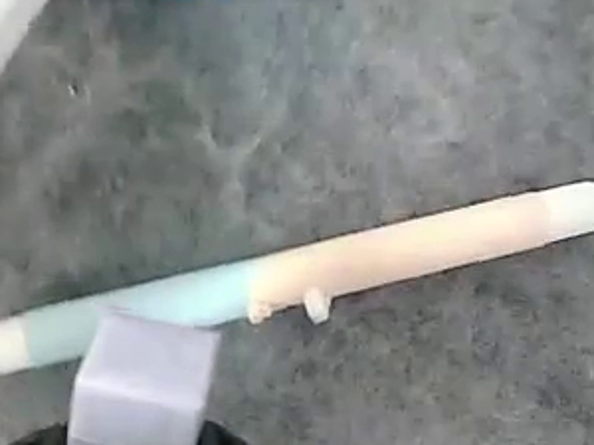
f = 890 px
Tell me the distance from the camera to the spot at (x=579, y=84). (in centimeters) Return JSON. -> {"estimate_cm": 21.4}
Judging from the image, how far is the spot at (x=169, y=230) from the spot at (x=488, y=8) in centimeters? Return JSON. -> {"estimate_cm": 8.6}
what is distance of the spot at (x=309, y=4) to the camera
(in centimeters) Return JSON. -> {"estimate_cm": 20.7}
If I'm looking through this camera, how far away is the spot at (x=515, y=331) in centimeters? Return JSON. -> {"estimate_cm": 20.8}
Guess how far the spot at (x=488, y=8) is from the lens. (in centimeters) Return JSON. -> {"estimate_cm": 21.2}
